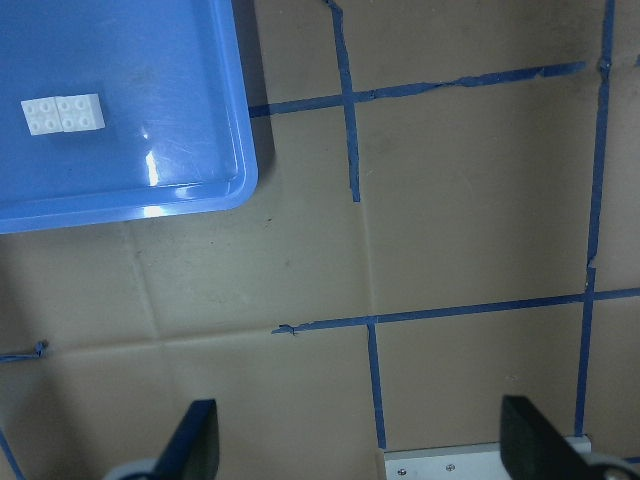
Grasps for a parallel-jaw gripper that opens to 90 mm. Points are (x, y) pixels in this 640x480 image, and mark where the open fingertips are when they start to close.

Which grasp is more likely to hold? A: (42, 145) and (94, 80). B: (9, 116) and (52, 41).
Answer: A

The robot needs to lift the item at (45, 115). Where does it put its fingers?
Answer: [[60, 83], [74, 140]]

